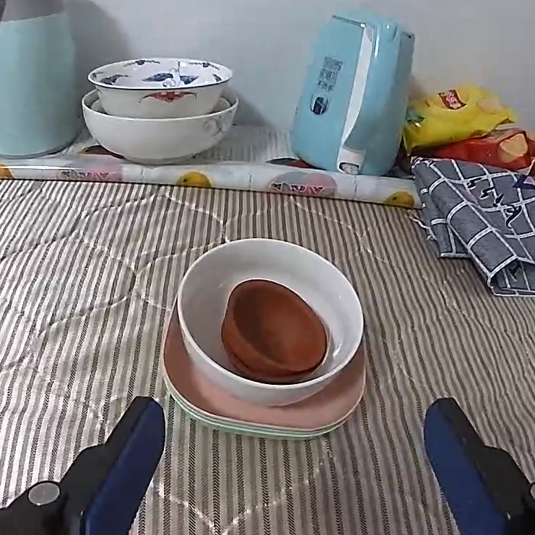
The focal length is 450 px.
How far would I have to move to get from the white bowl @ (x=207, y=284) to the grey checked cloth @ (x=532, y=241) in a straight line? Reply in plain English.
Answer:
Straight line: 0.406 meters.
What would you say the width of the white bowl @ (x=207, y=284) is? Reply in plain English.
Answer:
Maybe 0.120 meters.
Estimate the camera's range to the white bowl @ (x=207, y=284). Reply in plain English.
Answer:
Roughly 0.296 meters.
